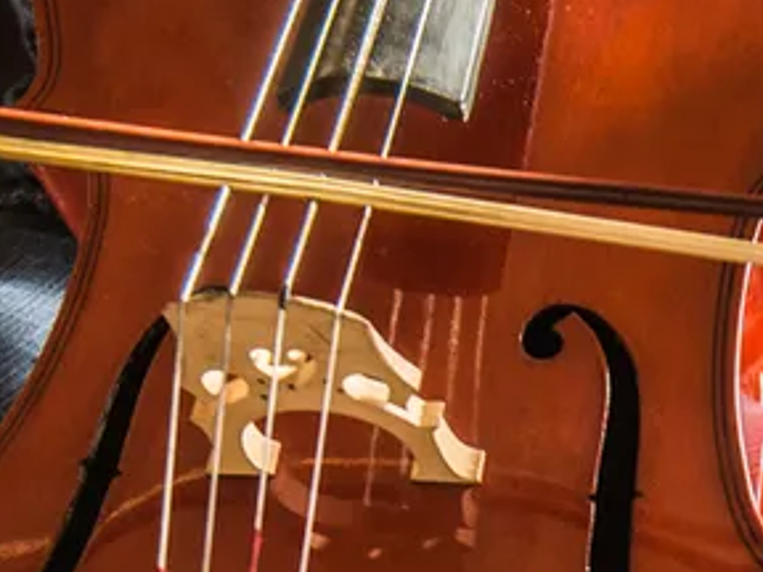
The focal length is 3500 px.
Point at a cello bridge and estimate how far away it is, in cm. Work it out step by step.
Location: (295, 380)
Edge pixels: (170, 329), (486, 456)
Size in pixels = √((486 - 170)² + (456 - 329)²) = 341 px
Actual size ≈ 9.8 cm
Distance from the camera = focal length · actual size / size in pixels = 3500 · 9.8 / 341 = 100.6 cm
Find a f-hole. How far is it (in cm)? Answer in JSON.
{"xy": [615, 520], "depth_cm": 101.2}
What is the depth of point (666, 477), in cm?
101.6
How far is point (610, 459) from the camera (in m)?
1.021
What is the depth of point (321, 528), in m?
1.008
